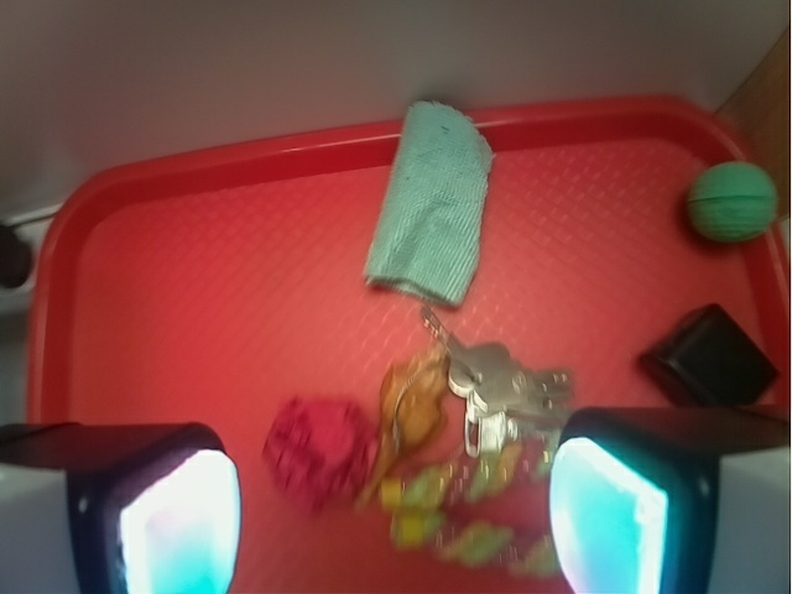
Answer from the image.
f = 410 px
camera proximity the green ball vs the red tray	the green ball
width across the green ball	39 millimetres
